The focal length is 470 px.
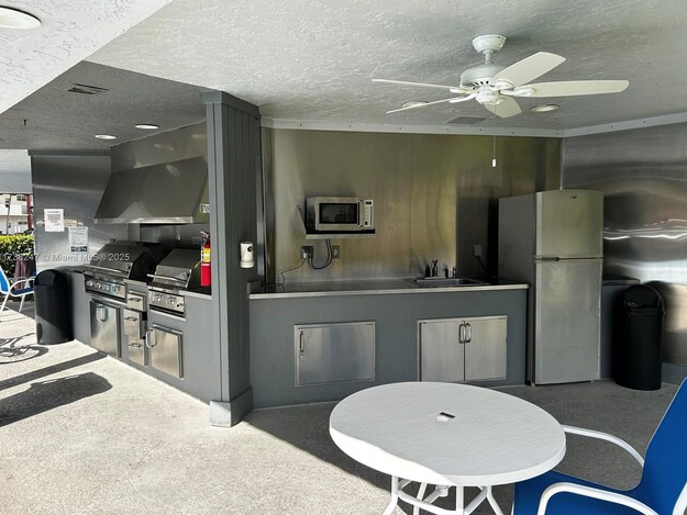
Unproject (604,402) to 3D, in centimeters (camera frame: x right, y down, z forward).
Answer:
(217, 121, 393)

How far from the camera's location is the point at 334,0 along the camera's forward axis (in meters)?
2.05

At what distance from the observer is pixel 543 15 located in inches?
88.4

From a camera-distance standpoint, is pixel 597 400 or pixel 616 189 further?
pixel 616 189

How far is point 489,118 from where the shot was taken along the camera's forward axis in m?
4.47

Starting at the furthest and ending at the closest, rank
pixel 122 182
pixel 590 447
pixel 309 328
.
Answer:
1. pixel 122 182
2. pixel 309 328
3. pixel 590 447

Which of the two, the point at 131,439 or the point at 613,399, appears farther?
the point at 613,399

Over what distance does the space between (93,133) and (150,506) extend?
4.18 meters

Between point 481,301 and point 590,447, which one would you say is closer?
point 590,447

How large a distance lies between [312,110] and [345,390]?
2.44 m

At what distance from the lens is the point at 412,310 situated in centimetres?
407

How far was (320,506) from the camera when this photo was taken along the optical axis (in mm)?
2471

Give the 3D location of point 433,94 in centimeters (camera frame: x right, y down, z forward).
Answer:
(70, -127, 367)

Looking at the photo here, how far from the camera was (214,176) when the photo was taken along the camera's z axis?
3456 millimetres

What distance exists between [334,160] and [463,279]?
179cm

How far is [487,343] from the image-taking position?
13.9ft

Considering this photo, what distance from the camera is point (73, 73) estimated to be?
3046mm

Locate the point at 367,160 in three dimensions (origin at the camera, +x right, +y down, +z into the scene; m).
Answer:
(0.25, -1.00, 4.84)

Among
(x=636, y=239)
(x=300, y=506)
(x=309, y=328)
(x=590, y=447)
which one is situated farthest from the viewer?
(x=636, y=239)

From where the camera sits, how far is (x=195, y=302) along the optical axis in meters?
3.80

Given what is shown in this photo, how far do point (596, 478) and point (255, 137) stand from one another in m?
3.49

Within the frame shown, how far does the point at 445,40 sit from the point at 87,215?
5545 mm

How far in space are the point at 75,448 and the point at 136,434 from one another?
382mm
